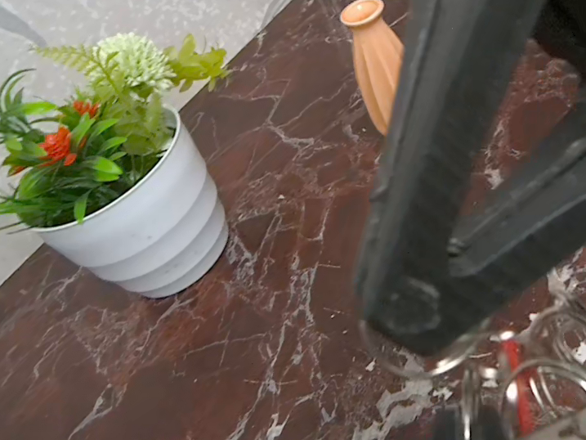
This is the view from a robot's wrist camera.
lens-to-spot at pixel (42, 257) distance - 66.9 centimetres
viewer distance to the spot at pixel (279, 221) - 54.2 centimetres
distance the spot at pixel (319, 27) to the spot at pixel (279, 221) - 32.5 centimetres
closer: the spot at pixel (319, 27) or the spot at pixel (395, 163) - The spot at pixel (395, 163)
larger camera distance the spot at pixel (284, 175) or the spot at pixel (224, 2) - The spot at pixel (224, 2)
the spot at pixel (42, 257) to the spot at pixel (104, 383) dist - 20.2 centimetres
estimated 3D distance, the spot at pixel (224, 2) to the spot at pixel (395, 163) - 76.2 centimetres
